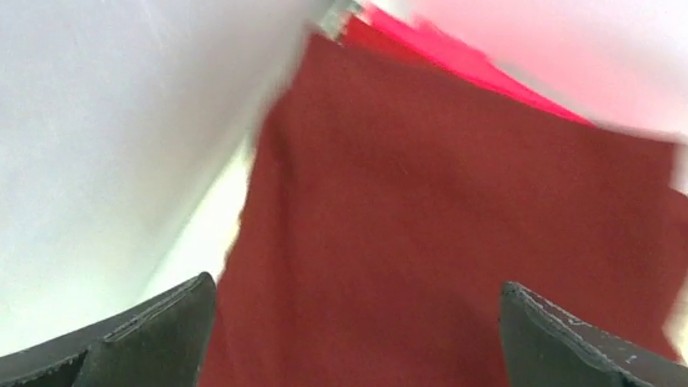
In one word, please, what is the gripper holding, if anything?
Nothing
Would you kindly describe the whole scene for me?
A dark red, fabric-like item fills much of the view, with brighter red and pink material showing behind its upper edge. The surroundings are pale and blurry, and two black gripper fingers reach in from the bottom corners.
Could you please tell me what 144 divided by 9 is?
It is 16
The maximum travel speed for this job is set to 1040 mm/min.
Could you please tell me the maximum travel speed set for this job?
The maximum travel speed is set to 1040 mm/min.
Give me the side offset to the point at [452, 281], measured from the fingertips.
Right: 0.050 m.
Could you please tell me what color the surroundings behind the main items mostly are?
Mostly white or pale grey
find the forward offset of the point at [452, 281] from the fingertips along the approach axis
0.080 m.
